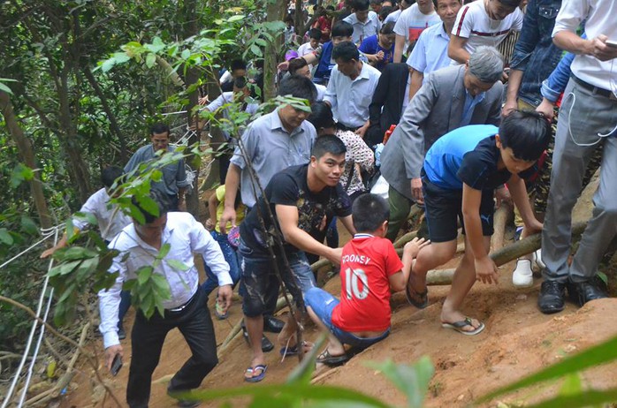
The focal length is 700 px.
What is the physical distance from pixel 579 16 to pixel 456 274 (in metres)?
1.66

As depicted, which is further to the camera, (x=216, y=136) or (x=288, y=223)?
(x=216, y=136)

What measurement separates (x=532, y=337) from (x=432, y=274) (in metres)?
1.42

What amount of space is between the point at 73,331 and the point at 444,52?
4.92m

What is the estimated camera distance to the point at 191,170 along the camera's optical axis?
365 inches

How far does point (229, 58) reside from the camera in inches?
327

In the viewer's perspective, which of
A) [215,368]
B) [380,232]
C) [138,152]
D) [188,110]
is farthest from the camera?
[188,110]

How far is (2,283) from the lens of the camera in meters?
6.90

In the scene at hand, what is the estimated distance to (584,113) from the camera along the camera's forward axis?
3818 millimetres

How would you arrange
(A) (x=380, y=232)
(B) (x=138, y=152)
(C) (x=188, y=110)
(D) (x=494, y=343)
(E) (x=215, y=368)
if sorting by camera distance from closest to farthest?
1. (D) (x=494, y=343)
2. (A) (x=380, y=232)
3. (E) (x=215, y=368)
4. (B) (x=138, y=152)
5. (C) (x=188, y=110)

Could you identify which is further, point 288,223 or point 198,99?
point 198,99

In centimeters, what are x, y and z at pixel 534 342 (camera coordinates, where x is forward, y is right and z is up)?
(350, 113, -69)

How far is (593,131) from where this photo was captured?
12.5 feet

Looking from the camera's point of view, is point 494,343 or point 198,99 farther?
point 198,99

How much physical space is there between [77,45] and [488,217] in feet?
19.0

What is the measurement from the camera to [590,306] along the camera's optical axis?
11.9 ft

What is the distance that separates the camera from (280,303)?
20.4 ft

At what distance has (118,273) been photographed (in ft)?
11.5

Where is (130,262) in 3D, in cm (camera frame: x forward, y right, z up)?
(441, -113, -37)

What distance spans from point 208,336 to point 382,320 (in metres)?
1.28

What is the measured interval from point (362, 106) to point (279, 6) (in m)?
1.29

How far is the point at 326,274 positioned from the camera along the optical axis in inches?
280

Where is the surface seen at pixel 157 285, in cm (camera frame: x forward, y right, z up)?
(342, -74, -40)
